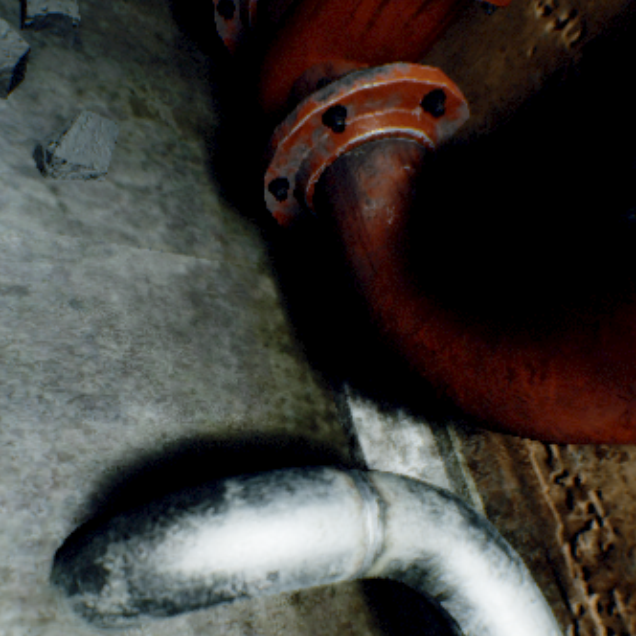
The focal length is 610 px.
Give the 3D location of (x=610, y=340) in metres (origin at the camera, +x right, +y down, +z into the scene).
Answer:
(0.31, 0.03, 0.71)

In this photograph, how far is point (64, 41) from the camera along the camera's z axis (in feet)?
4.24

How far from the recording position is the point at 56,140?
105 centimetres

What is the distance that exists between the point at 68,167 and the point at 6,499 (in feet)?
1.98

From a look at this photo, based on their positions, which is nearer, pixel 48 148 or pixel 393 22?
pixel 48 148

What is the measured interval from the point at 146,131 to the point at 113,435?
2.31ft

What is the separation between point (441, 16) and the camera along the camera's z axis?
3.75 ft

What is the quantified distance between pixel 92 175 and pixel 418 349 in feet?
2.21

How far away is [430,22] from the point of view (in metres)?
1.14

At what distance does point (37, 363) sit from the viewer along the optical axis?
0.87 metres

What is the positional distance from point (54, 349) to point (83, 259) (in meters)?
0.19

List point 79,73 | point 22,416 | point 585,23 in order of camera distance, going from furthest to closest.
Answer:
point 79,73, point 585,23, point 22,416

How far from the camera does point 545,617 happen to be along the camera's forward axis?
32.3 inches

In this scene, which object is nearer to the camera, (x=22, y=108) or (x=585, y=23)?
(x=585, y=23)

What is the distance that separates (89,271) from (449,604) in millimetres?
760

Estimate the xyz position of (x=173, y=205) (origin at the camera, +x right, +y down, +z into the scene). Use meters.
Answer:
(-0.30, -0.22, 1.23)

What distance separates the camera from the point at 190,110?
1.43 meters

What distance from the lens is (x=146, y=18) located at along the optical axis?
4.96 ft

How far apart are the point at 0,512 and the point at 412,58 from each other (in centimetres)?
104

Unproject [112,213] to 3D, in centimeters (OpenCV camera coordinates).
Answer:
(-39, -19, 112)

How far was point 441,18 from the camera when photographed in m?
1.15

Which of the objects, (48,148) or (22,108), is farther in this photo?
(22,108)

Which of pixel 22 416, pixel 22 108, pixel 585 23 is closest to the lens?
pixel 22 416
